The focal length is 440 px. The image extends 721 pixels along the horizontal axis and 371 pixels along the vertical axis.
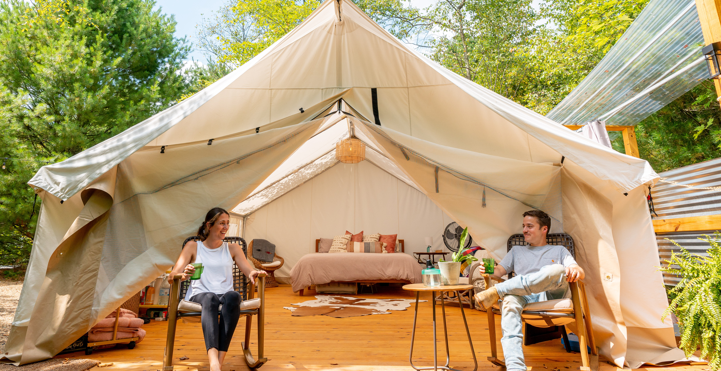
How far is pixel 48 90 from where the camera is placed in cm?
731

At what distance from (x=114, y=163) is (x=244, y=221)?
18.8 ft

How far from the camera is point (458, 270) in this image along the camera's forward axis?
104 inches

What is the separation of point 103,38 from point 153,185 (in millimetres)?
6602

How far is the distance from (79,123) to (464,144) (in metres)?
7.04

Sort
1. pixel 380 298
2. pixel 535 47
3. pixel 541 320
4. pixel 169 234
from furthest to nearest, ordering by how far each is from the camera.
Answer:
pixel 535 47, pixel 380 298, pixel 169 234, pixel 541 320

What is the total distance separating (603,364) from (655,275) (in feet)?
2.12

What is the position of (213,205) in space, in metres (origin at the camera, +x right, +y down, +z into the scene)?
(-1.10, 0.15, 3.27)

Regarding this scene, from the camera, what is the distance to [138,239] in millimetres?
3040

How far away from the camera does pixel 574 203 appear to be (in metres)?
3.11

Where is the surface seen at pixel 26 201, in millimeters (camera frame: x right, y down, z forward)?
(-5230, 255, 6794)

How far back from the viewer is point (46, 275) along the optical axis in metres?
2.82

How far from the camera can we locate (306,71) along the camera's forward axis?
3.28 m

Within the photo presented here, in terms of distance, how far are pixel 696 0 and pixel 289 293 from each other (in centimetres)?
600

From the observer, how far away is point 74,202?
2955mm

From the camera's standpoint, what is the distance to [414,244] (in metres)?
8.13

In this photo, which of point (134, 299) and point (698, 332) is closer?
point (698, 332)

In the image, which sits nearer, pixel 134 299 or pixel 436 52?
pixel 134 299

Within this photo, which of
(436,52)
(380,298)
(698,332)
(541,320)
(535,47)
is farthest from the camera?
(436,52)

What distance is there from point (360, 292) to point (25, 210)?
17.7 ft

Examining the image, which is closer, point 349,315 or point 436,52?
point 349,315

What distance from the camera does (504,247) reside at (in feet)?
10.7

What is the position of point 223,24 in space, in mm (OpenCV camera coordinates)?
(-4372, -5134, 13986)
